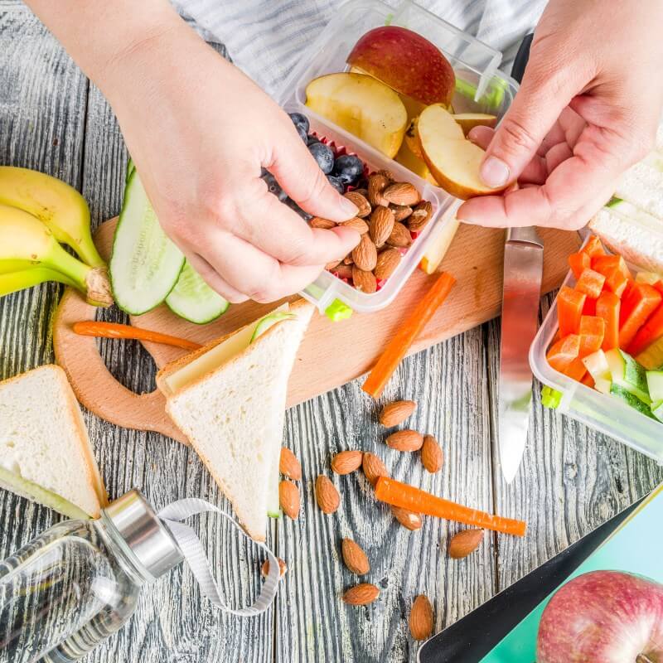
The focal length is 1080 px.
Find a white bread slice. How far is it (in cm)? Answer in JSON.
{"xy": [239, 413], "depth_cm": 66.5}
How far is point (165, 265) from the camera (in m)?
0.667
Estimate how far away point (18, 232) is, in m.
0.643
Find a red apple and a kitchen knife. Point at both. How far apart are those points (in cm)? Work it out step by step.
Red apple: at (405, 64), depth ≈ 64.7 cm
Kitchen knife: at (517, 326), depth ≈ 70.1 cm
Difference across the image ≈ 17.4 cm
Depth difference = 70.1 − 64.7 = 5.4 cm
Total distance = √(difference across the image² + depth difference²) = √(17.4² + 5.4²) = 18.2 cm
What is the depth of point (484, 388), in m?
0.713
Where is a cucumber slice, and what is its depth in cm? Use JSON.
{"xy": [142, 254], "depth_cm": 66.9}
